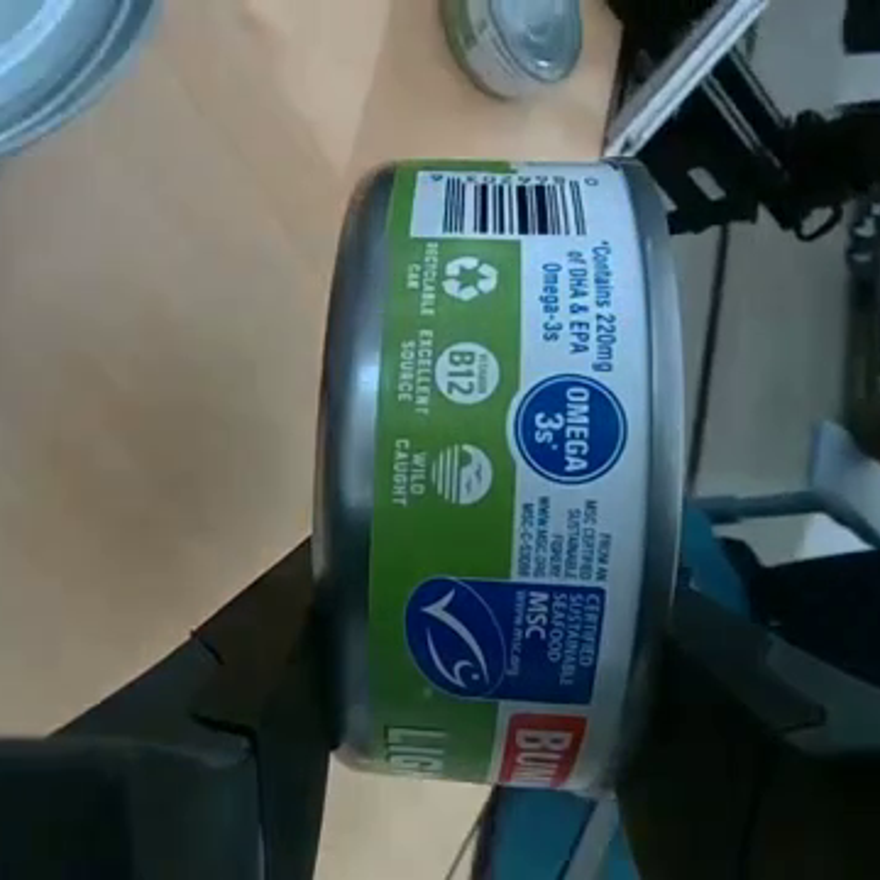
Along whichever side is longest, how long is the green label located at (497, 465)?
[1] 105 millimetres
[2] 157 millimetres
[3] 70 millimetres
Answer:
[3]
Hey, how wide's the green label located at (497, 465)? Roughly is fine.
Answer:
26 millimetres
distance camera the green label located at (497, 465)
[1] 47 millimetres
[2] 77 millimetres
Answer:
[2]
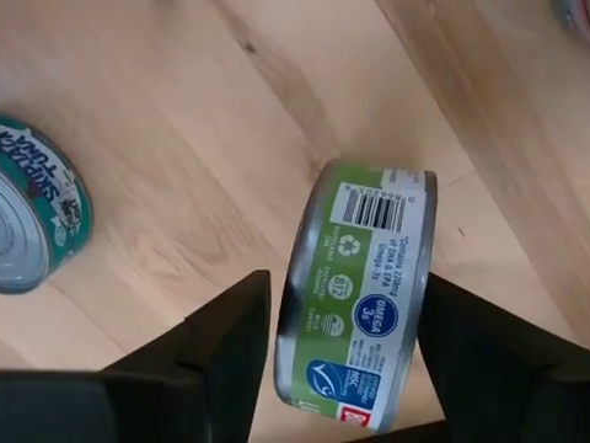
Along whichever side is longest, how long is the green-labelled tin located at (361, 289)?
[1] 98 millimetres
[2] 41 millimetres
[3] 63 millimetres
[4] 150 millimetres
Answer:
[3]
Hey, how wide's the green-labelled tin located at (361, 289)?
[1] 31 millimetres
[2] 19 millimetres
Answer:
[1]
distance camera the green-labelled tin located at (361, 289)
[1] 88 millimetres
[2] 47 millimetres
[3] 168 millimetres
[4] 25 millimetres
Answer:
[1]
